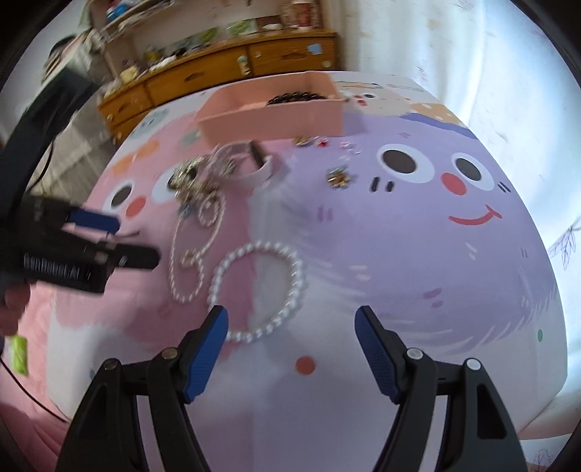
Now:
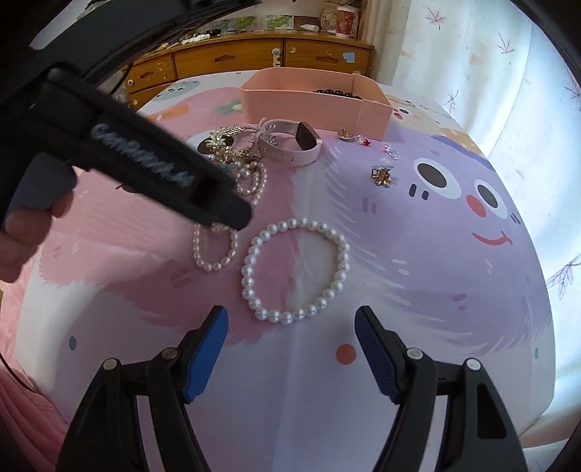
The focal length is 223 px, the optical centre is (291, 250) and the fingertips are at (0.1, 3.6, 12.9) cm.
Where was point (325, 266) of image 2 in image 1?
[280, 284]
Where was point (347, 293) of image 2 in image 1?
[302, 308]
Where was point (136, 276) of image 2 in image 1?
[131, 314]
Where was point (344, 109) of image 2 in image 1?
[294, 116]
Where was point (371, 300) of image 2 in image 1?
[328, 312]
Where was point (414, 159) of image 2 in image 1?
[378, 148]
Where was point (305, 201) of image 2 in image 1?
[261, 222]
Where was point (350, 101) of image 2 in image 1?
[298, 106]
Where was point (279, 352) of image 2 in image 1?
[245, 367]
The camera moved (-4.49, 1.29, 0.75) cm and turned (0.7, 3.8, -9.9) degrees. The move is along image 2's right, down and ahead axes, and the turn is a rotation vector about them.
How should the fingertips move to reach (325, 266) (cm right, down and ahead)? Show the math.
Same point in image 1: (280, 284)
Lens distortion: small
With the camera's turn undone = (280, 284) rotated by (-0.7, -3.8, 9.9) degrees = (259, 283)
Parallax in x = 259 − 325 = -66 px
Pixels from centre = 259 − 291 = -32 px
Depth = (focal length × move right − pixels from centre × move ahead) ÷ parallax = (223 × (-4.49) − (-32) × 0.75) ÷ (-66) = (-1001.27 − (-24)) ÷ (-66) = -977.27 ÷ (-66) = 14.8 cm
Right of the camera = (x − centre x) × depth ÷ focal length = (325 − 291) × 14.8 ÷ 223 = 2.3 cm
Down from the camera = (y − centre y) × depth ÷ focal length = (266 − 250) × 14.8 ÷ 223 = 1.1 cm
From the fingertips = (right, down, depth) − fingertips = (2.3, 1.1, 14.8) − (0.1, 3.6, 12.9) = (2.2, -2.5, 1.9) cm
Between the fingers? no
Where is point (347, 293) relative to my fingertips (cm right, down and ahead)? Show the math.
Same point in image 1: (302, 308)
Lens distortion: small
With the camera's turn undone = (302, 308) rotated by (-0.7, -3.8, 9.9) degrees = (277, 311)
Parallax in x = 277 − 347 = -70 px
Pixels from centre = 277 − 291 = -14 px
Depth = (focal length × move right − pixels from centre × move ahead) ÷ parallax = (223 × (-4.49) − (-14) × 0.75) ÷ (-70) = (-1001.27 − (-10.5)) ÷ (-70) = -990.77 ÷ (-70) = 14.2 cm
Right of the camera ≈ 3.7 cm
Down from the camera ≈ 2.8 cm
From the fingertips = (right, down, depth) − fingertips = (3.7, 2.8, 14.2) − (0.1, 3.6, 12.9) = (3.6, -0.8, 1.3) cm
Between the fingers? maybe
